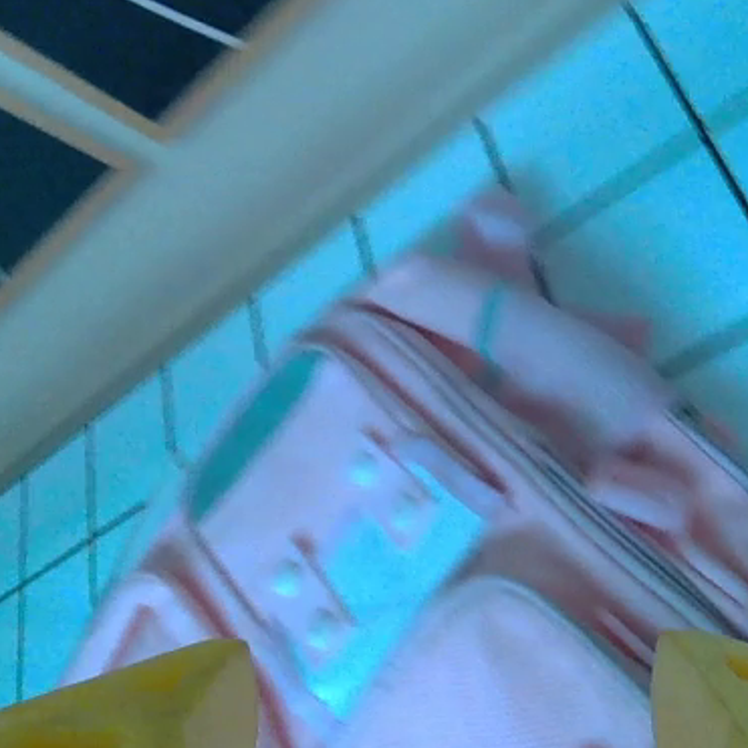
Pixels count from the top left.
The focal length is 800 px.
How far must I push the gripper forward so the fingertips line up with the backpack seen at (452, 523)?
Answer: 7.1 in
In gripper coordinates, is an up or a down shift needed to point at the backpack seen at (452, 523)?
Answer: down
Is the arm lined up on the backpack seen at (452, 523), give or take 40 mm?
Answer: no
